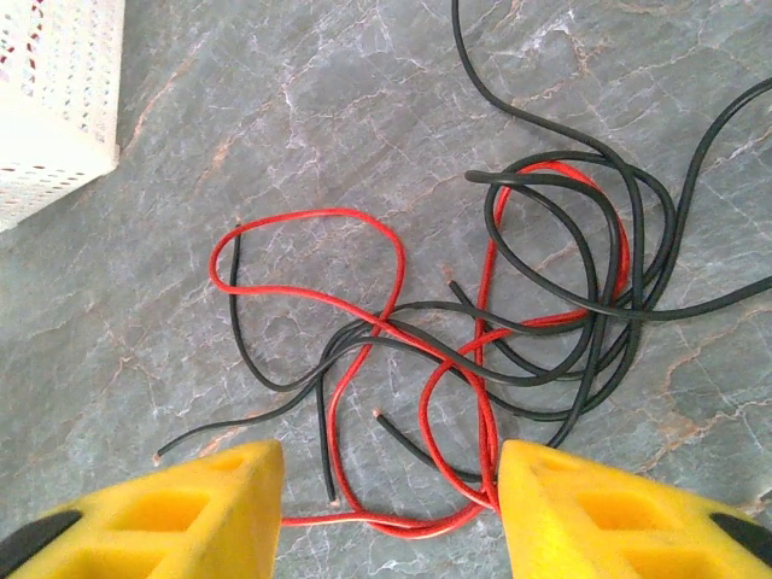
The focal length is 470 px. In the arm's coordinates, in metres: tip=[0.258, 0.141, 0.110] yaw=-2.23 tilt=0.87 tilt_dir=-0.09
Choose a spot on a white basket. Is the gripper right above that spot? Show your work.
White basket: at (60, 45)
Spot straight below the gripper: (533, 435)
Gap right in the image ≈ -0.286 m
Gap up in the image ≈ 0.252 m
Image right, in the arm's axes = (cos(yaw), sin(yaw)) = (cos(-2.23), sin(-2.23)) = (-0.612, -0.790)
Image up, in the arm's axes = (-sin(yaw), cos(yaw)) = (0.790, -0.612)
Move = gap right × image right + gap up × image up = -0.286 × (-0.612, -0.790) + 0.252 × (0.790, -0.612) = (0.374, 0.072) m
Goal = tip + move = (0.258, 0.141) + (0.374, 0.072) = (0.632, 0.213) m
Length of the move = √(0.374² + 0.072²) = 0.381 m
Lined up (within 0.02 m)? 0.381 ≥ 0.02, so no
